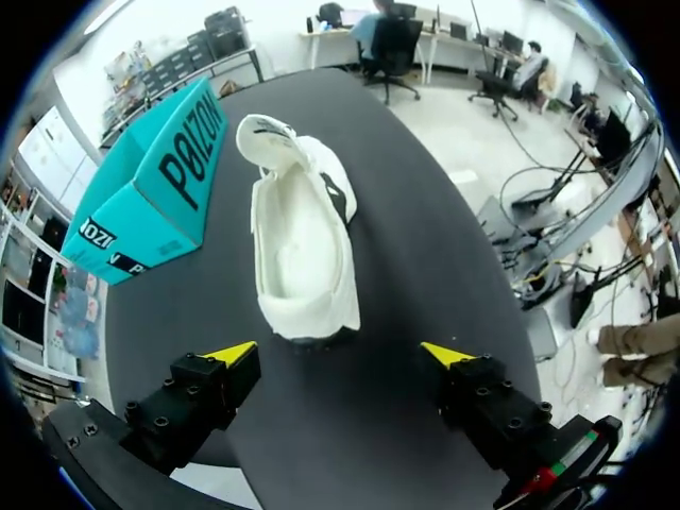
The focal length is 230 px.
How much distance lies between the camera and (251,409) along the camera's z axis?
7.82 inches

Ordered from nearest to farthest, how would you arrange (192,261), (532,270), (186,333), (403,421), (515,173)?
(403,421)
(186,333)
(192,261)
(532,270)
(515,173)

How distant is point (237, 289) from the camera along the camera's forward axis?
26.1cm

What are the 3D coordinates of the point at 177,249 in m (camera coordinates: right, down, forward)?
(-0.244, -0.018, 0.272)

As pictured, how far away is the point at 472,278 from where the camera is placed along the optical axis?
244 mm

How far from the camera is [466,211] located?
28.5 centimetres

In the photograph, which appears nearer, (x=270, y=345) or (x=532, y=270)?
(x=270, y=345)

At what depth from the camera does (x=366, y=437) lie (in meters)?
0.18

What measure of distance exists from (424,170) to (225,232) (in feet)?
1.06

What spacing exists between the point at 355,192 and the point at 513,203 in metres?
0.92

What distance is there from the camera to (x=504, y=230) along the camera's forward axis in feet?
2.63

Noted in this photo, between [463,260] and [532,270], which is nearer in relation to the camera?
[463,260]

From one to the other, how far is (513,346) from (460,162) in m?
1.59

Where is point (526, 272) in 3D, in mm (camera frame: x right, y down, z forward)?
(879, 55, 793)

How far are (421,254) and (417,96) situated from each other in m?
2.37

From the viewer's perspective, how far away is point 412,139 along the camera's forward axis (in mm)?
360

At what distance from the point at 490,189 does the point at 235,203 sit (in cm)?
157.8

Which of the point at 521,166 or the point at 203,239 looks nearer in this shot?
the point at 203,239

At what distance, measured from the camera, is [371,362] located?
21.6 cm

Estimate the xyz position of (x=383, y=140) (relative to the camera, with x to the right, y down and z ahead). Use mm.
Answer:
(77, -217, 360)

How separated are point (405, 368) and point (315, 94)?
63.4 cm

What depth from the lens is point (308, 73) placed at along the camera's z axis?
0.58 m

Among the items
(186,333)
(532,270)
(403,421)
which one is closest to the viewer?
(403,421)
